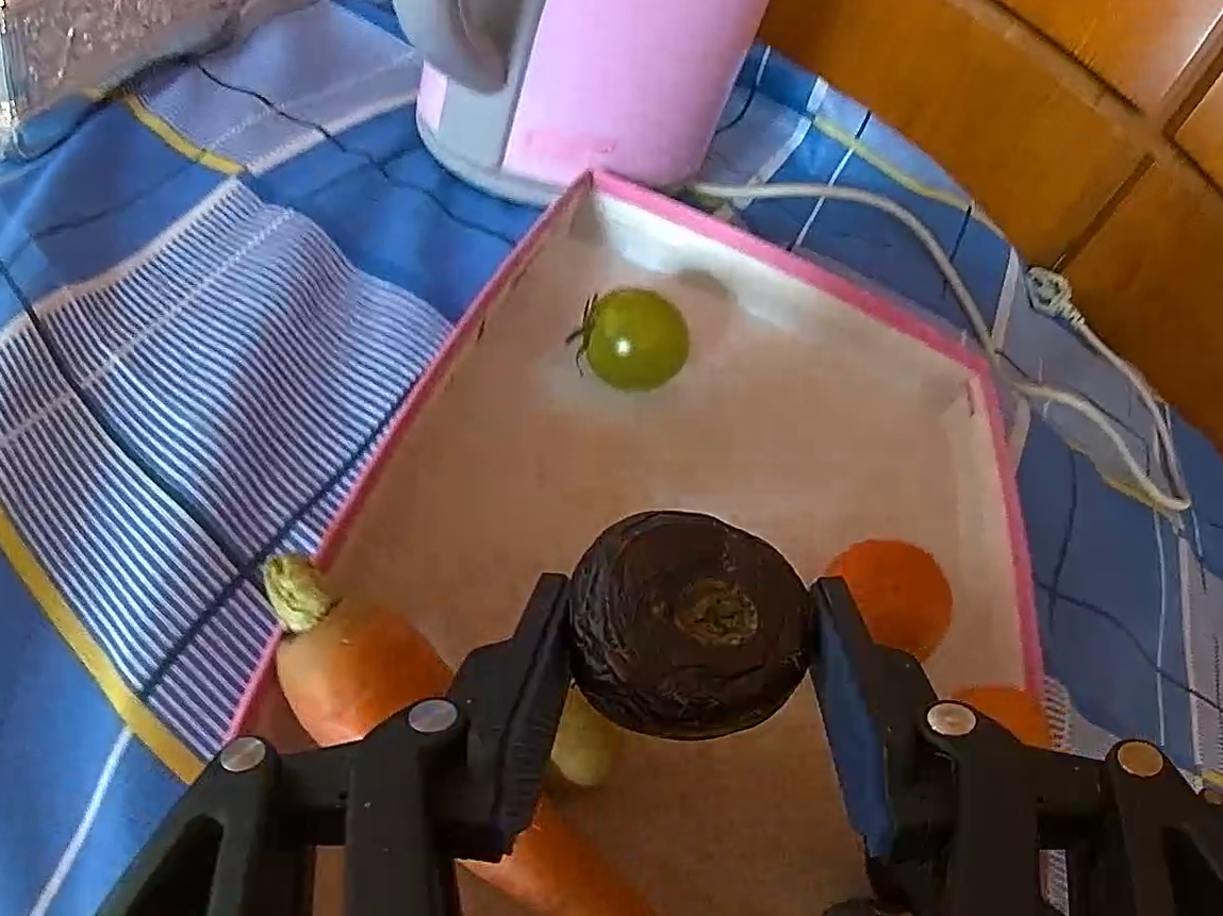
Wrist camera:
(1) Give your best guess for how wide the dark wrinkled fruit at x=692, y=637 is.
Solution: Probably around 40 millimeters.
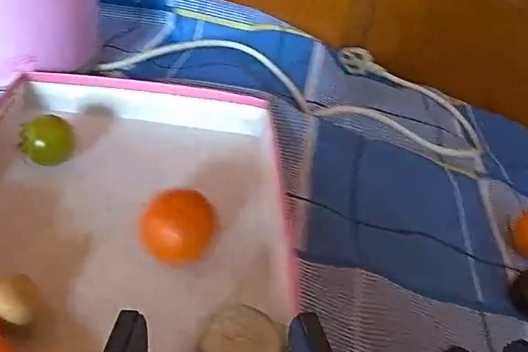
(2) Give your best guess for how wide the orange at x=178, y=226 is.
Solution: Probably around 36 millimeters.
